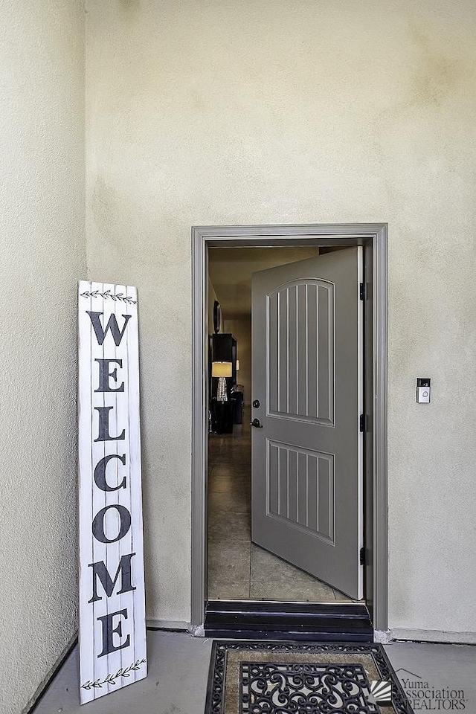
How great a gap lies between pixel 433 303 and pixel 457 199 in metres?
0.55

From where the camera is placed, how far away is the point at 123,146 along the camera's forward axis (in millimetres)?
2404

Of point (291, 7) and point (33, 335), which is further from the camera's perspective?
point (291, 7)

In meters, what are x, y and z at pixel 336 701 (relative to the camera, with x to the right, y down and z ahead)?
(0.41, 1.43, 1.85)

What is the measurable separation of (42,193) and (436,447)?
2.24 meters

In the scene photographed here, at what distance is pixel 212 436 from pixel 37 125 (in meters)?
7.52

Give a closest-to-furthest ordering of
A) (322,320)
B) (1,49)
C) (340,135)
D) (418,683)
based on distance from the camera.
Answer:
1. (1,49)
2. (418,683)
3. (340,135)
4. (322,320)

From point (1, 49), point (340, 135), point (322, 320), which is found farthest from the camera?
point (322, 320)

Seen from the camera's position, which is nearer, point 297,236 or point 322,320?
point 297,236

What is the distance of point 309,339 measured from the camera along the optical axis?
9.48 feet

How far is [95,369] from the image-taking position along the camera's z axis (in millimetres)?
2047

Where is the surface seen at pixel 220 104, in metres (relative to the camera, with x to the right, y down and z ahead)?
(-0.09, -1.34, 2.37)

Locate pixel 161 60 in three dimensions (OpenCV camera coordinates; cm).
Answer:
(-41, -159, 239)

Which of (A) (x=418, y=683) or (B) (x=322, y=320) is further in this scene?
(B) (x=322, y=320)

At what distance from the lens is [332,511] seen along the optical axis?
8.89 ft

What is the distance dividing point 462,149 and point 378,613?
2.41 m

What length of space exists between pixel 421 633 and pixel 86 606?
1663 mm

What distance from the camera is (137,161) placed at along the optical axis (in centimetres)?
240

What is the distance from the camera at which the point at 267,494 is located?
3229 mm

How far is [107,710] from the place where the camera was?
182cm

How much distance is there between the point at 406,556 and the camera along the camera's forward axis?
2.29 m

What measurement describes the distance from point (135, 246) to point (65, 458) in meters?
1.15

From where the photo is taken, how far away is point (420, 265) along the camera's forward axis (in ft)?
7.52
